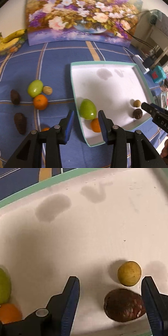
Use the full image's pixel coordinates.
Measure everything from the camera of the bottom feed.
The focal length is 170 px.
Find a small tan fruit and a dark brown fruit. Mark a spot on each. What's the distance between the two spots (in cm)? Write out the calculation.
Small tan fruit: at (129, 273), depth ≈ 16.6 cm
Dark brown fruit: at (123, 304), depth ≈ 14.7 cm
Offset across the image ≈ 2.7 cm
Depth offset = 16.6 - 14.7 = 1.9 cm
Straight-line distance = √(offset across the image² + depth offset²) = √(2.7² + 1.9²) = 3.3 cm
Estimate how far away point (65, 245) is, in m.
0.214
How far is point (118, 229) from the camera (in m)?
0.212
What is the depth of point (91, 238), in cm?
21.2
